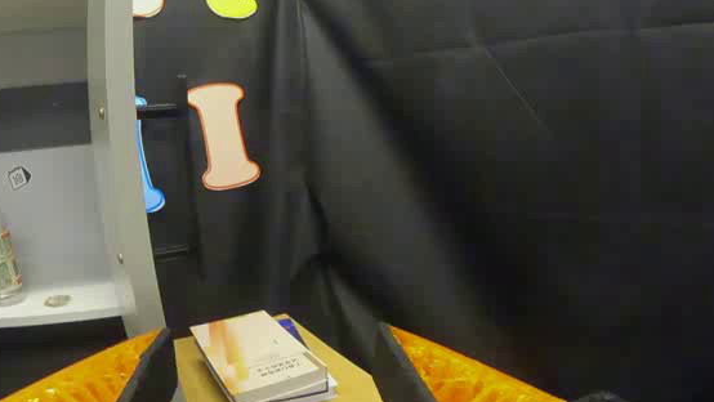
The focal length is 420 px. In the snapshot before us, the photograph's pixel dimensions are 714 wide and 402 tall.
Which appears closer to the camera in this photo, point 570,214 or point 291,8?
point 570,214

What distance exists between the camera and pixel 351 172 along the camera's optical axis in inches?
43.01

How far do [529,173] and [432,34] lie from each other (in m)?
0.40

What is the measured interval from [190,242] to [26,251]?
1.459 ft

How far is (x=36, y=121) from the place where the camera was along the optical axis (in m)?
0.54

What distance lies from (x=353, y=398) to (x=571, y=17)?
906 millimetres

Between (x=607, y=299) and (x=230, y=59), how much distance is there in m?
1.14

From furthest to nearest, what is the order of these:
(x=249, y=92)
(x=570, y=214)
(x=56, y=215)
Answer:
(x=249, y=92) > (x=570, y=214) > (x=56, y=215)

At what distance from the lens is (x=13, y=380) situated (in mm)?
425

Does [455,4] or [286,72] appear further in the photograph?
[286,72]

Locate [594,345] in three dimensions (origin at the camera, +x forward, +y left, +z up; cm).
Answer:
(70.3, -50.7, -34.4)

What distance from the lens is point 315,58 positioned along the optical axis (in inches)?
44.66

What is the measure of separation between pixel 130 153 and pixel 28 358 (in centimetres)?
64.3

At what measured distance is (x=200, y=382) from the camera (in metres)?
0.76

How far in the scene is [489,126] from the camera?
2.619ft

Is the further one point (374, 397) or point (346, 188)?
point (346, 188)

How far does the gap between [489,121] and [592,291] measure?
44.0 centimetres

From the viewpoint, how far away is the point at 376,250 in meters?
1.08

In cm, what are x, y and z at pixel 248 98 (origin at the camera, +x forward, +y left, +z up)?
(108.9, 30.1, 32.7)

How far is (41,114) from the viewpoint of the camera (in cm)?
54.3

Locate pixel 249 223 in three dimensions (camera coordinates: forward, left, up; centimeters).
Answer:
(111.3, 29.7, -7.4)

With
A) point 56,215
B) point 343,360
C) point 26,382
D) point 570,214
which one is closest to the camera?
point 26,382

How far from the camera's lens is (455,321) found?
0.96m
